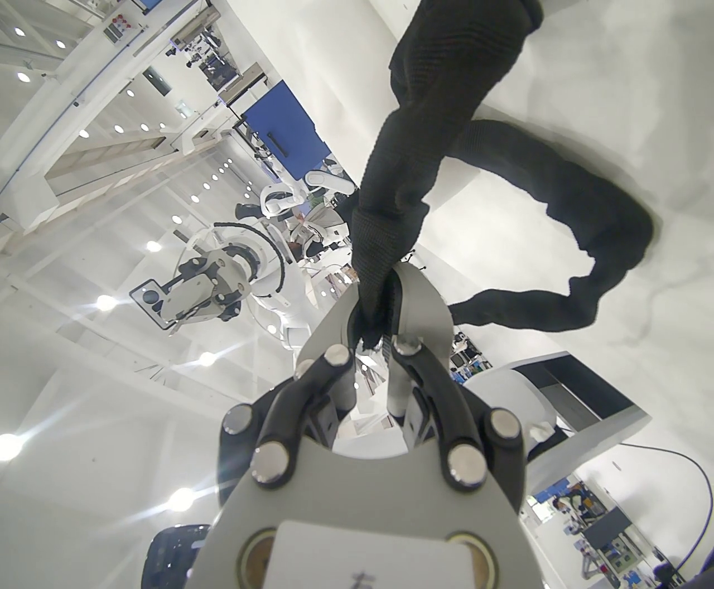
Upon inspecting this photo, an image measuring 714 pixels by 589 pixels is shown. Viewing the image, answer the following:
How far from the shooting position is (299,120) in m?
1.341

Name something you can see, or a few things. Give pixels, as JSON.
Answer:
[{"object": "black sleeve", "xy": [401, 167]}]

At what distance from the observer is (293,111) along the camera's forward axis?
4.353ft

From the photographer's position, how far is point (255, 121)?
133.1cm

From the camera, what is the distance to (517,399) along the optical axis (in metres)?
0.541

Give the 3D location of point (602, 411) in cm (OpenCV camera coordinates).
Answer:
(64.0, 37.0, 68.6)

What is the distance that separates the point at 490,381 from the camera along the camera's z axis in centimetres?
59.2

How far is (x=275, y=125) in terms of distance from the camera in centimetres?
134.1

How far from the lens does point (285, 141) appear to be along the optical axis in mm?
1373

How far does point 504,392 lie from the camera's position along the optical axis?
56.0 centimetres
